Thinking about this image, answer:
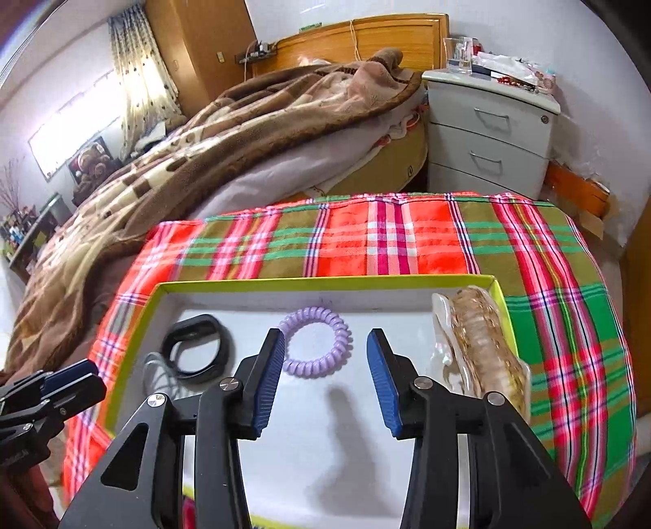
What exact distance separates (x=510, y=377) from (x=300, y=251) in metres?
0.184

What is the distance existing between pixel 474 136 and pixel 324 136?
0.444 m

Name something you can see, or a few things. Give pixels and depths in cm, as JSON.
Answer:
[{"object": "plaid cloth", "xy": [407, 236], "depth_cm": 20.7}, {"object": "amber clip", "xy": [480, 350], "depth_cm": 9.6}, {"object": "box", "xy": [326, 281], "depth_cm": 16.3}, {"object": "coil", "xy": [316, 342], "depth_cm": 16.7}]

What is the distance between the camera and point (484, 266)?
0.572 ft

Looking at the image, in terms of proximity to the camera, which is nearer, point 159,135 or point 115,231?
point 115,231

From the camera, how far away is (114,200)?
0.610 meters

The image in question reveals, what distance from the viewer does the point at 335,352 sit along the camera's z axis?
0.508 feet

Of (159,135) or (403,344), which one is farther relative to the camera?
(159,135)

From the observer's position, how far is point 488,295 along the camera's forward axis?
4.53 inches

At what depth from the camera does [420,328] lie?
0.514 feet

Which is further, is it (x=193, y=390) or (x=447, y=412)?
(x=193, y=390)

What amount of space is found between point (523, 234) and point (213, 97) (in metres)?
1.949

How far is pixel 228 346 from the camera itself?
0.572 feet

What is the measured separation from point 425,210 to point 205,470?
0.244 metres

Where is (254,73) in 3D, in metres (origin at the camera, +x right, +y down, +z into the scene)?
(-0.505, -1.471, 1.356)

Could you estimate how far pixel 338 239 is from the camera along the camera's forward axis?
0.721 feet

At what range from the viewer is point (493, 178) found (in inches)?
22.62

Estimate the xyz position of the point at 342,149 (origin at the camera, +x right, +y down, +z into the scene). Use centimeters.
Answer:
(4.0, -26.4, 48.6)
